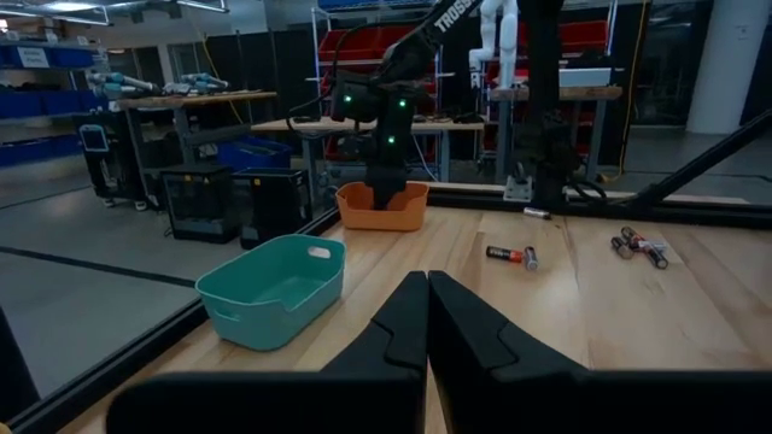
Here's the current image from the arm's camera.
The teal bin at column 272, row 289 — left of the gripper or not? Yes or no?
yes

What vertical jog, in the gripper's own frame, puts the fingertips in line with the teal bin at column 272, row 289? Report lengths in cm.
down by 18.4 cm

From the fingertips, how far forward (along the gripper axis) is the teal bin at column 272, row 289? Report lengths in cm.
roughly 31.7 cm

